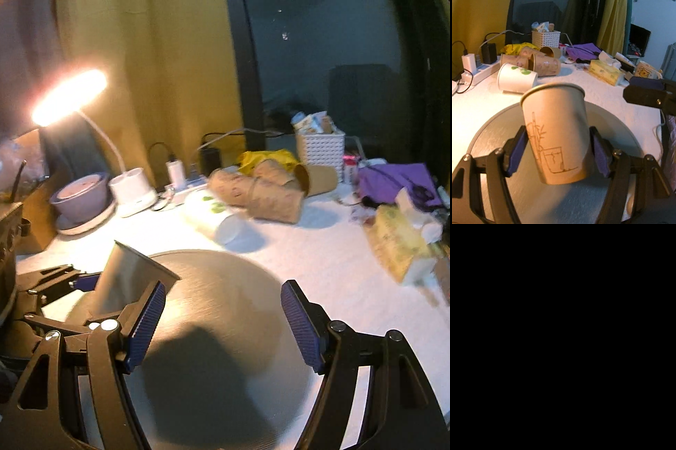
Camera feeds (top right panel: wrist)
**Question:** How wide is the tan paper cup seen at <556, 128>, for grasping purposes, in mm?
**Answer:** 53 millimetres.

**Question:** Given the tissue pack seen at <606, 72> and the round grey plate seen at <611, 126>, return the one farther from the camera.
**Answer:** The tissue pack.

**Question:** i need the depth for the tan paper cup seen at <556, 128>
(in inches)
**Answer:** 3.4 inches.

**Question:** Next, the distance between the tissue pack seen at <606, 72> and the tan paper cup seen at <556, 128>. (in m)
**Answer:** 0.332 metres.

